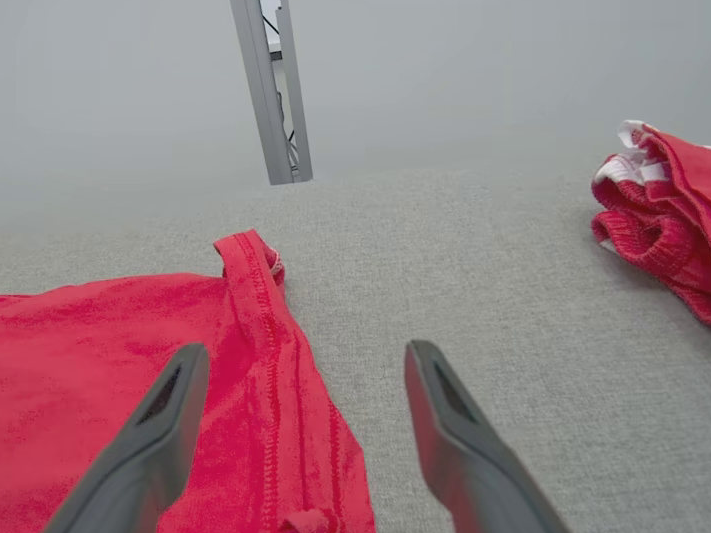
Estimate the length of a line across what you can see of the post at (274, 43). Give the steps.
Actual size ≈ 7.2 cm
Opposite edges: (241, 51), (293, 40)
Apparent size = √((293 − 241)² + (51 − 40)²) = 53 px
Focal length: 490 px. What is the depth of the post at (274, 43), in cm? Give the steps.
Depth = focal length × actual size ÷ apparent size = 490 × 7.2 ÷ 53 = 66.6 cm
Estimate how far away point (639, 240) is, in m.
0.265
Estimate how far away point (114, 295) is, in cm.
29.5
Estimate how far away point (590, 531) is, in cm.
16.6
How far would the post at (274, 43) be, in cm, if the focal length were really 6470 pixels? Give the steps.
Depth = focal length × actual size ÷ apparent size = 6470 × 7.2 ÷ 53 = 878.9 cm
